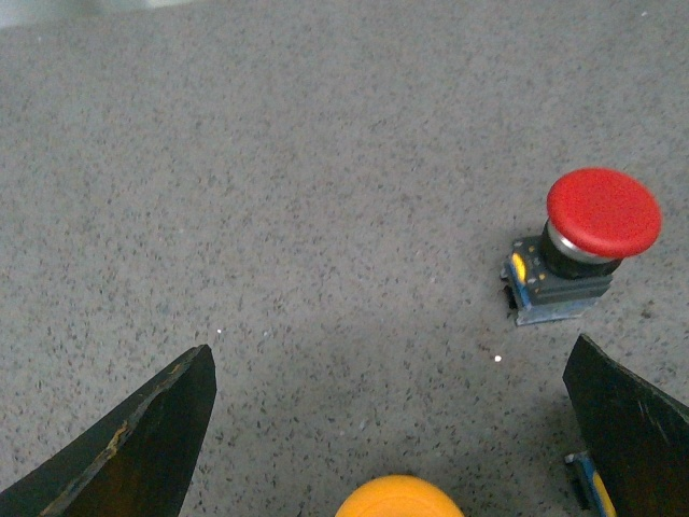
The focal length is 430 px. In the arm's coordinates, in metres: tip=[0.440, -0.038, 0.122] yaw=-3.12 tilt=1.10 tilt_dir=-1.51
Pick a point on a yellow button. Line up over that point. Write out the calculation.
Yellow button: pixel (391, 495)
Where the gripper would land: (377, 440)
Error right in the image ~ 0.001 m
Error up in the image ~ -0.027 m
Image right, in the arm's axes = (cos(yaw), sin(yaw)) = (cos(-3.12), sin(-3.12)) = (-1.000, -0.022)
Image up, in the arm's axes = (-sin(yaw), cos(yaw)) = (0.022, -1.000)
Move = error right * image right + error up * image up = 0.001 * (-1.000, -0.022) + (-0.027) * (0.022, -1.000) = (-0.002, 0.027) m
Target = tip + move = (0.440, -0.038) + (-0.002, 0.027) = (0.438, -0.011) m
Length of the move = sqrt((-0.002)**2 + 0.027**2) = 0.027 m
Lined up before the move (within 0.02 m)? 0.027 >= 0.02, so no
